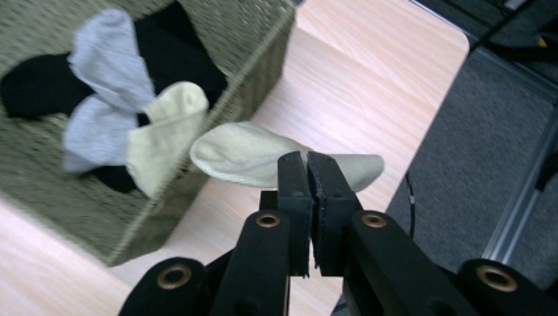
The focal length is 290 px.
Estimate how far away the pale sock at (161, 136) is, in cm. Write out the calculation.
Real size ≈ 12.2 cm
Endpoints: (134, 178), (195, 86)
Apparent size = √((195 - 134)² + (178 - 86)²) = 110 px
Depth = focal length · real size / apparent size = 290 · 12.2 / 110 = 32.2 cm
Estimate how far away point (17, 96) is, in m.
0.323
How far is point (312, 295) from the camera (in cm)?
32.4
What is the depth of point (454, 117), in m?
1.035
